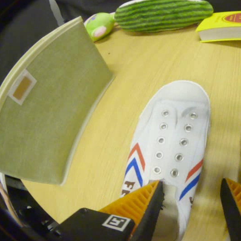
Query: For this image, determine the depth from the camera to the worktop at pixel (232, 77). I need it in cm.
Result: 18.8cm.
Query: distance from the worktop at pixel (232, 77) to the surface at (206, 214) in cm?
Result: 25.5cm.
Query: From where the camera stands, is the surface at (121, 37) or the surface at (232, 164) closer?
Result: The surface at (232, 164).
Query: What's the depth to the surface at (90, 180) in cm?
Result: 22.2cm.
